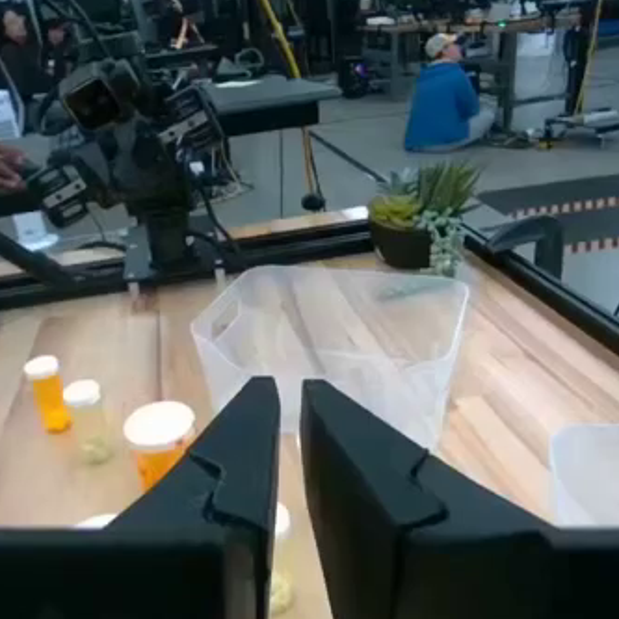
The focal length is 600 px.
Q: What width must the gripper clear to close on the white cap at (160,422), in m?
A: 0.043 m
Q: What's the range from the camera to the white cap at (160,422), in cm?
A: 38.0 cm
